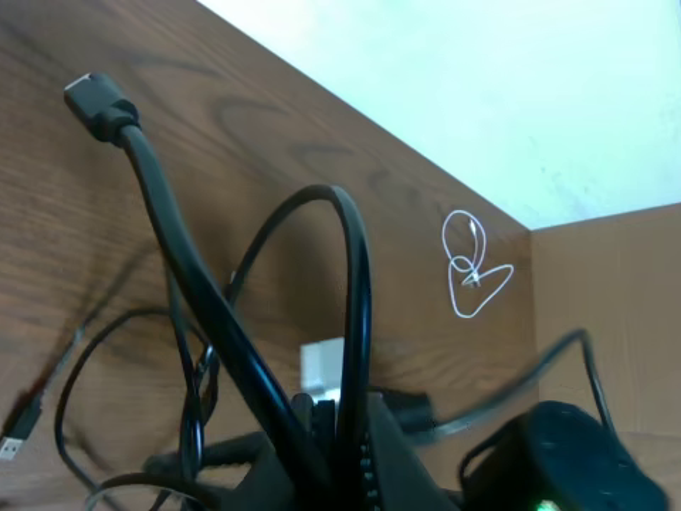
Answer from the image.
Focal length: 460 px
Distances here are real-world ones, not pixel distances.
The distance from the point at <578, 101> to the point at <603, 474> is 518 millimetres.
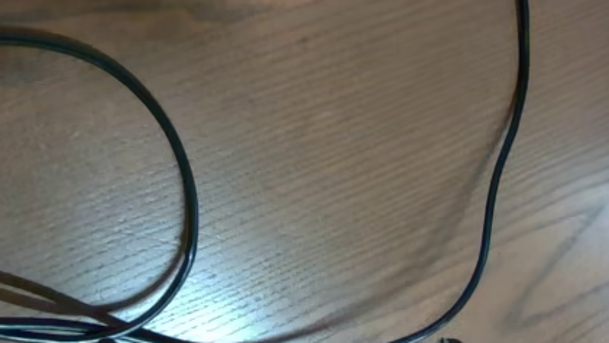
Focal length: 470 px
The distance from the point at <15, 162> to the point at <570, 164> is 317 millimetres.
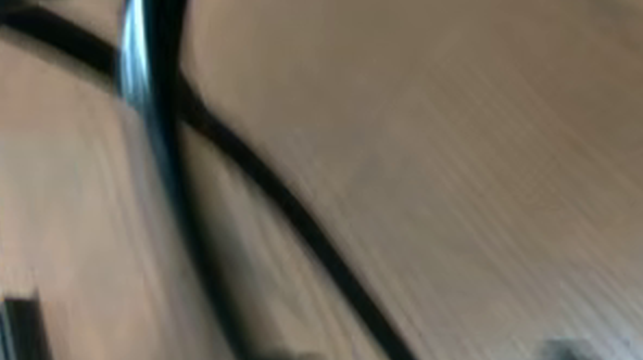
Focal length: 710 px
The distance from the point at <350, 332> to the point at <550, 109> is 125 millimetres.
